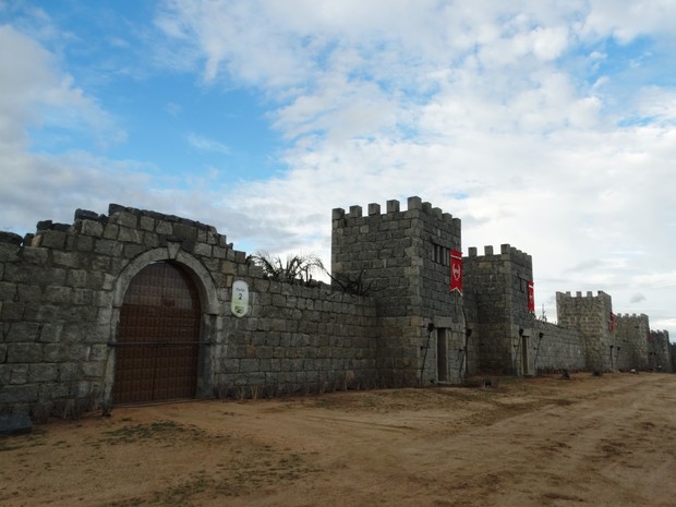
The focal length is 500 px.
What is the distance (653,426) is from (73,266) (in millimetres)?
10184

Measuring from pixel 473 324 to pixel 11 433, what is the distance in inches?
726

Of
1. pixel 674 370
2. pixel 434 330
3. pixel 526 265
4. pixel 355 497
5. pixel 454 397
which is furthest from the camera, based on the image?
pixel 674 370

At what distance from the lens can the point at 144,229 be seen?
925 centimetres

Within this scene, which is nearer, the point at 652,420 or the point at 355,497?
the point at 355,497

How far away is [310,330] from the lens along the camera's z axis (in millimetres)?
12773

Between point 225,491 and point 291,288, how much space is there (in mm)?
7896

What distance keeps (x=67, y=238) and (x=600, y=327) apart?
35761mm

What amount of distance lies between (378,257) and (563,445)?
9781 millimetres

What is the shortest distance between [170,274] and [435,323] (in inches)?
344

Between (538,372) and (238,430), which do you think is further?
(538,372)

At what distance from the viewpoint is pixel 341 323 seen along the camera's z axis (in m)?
14.0

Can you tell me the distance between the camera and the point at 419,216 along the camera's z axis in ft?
51.5

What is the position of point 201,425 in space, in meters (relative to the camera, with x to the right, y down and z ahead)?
(-2.04, 2.57, 7.52)

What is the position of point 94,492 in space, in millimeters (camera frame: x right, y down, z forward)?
(-2162, 2118, 4473)

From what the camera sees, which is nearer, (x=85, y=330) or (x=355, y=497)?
(x=355, y=497)

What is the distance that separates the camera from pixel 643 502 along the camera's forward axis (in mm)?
4422

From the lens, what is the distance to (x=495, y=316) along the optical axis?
72.0ft

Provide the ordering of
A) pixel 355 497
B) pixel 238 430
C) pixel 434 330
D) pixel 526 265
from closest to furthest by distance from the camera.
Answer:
pixel 355 497, pixel 238 430, pixel 434 330, pixel 526 265

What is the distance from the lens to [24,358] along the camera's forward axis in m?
7.45

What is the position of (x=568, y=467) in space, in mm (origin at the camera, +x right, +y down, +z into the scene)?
(2546, 2359, 5566)

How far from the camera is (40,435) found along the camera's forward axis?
6.54 meters

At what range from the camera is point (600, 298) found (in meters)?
35.7
